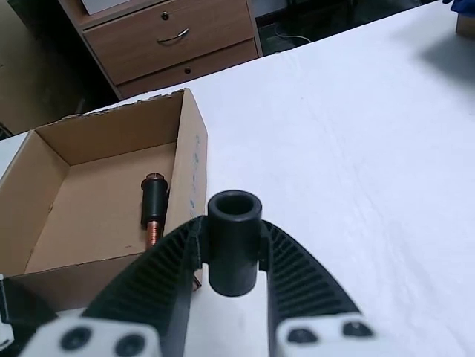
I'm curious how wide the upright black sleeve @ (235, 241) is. 0.022 metres
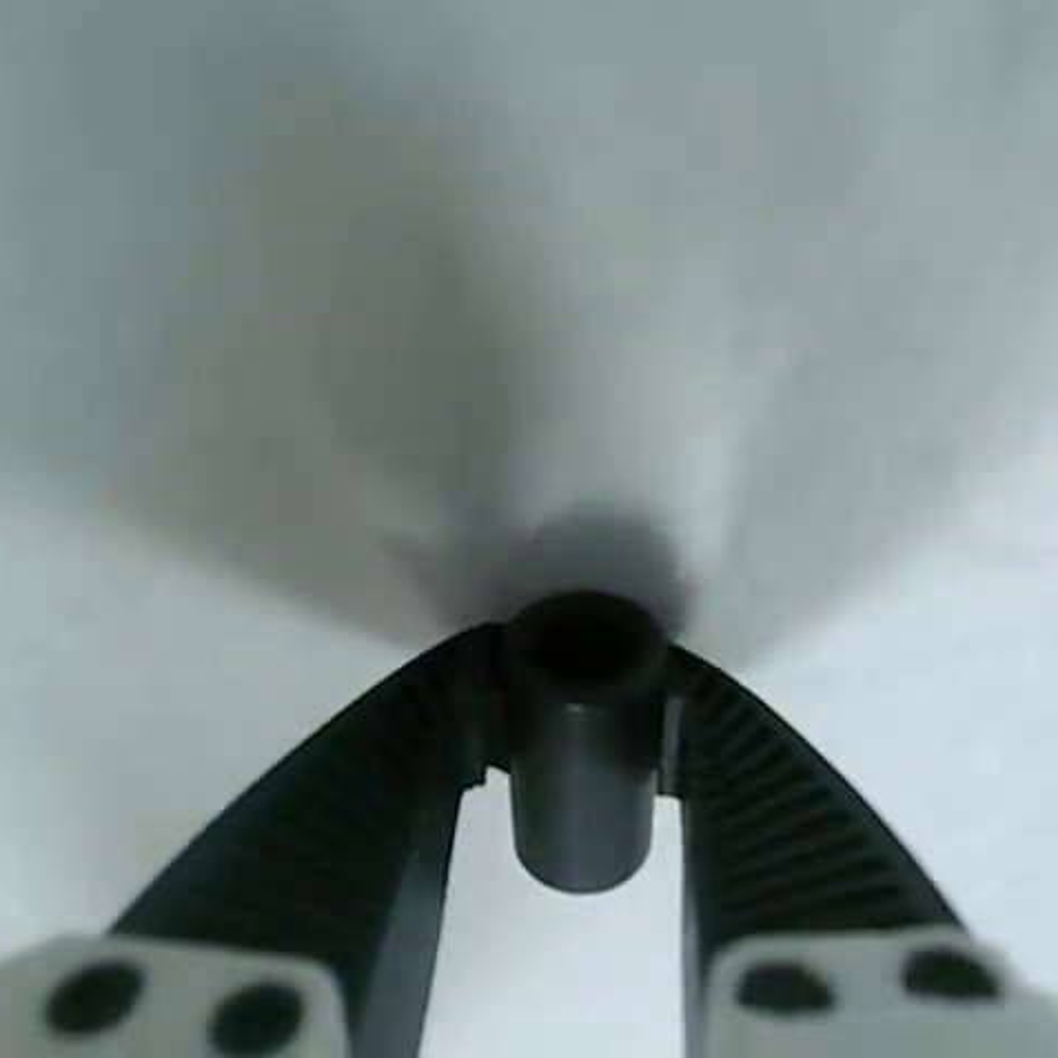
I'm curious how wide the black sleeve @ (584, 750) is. 0.018 metres
